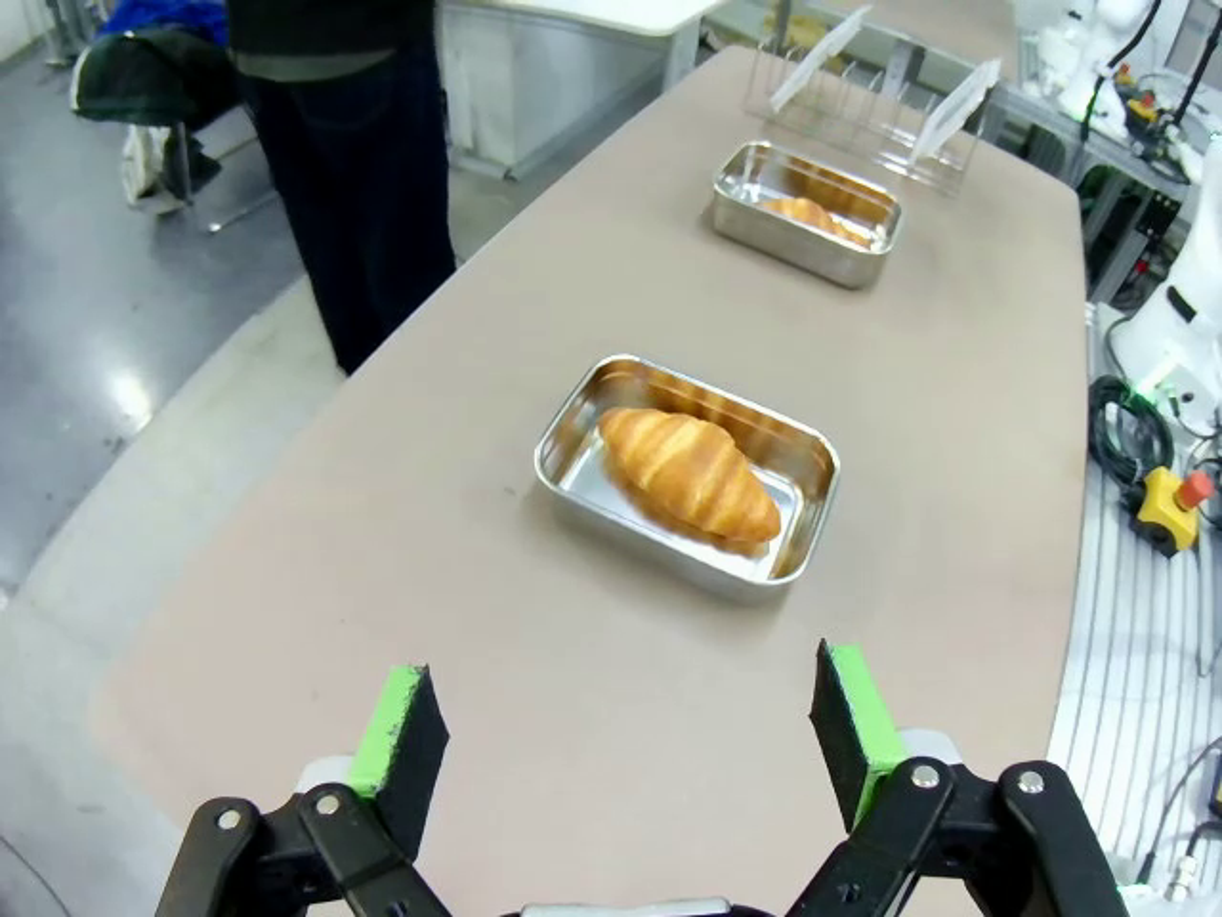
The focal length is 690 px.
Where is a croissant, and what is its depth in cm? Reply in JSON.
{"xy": [680, 459], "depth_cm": 45.9}
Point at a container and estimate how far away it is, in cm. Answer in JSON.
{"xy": [795, 463], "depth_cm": 48.2}
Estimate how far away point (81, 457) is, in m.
1.50
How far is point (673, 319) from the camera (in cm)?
58.7
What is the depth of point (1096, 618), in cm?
59.9
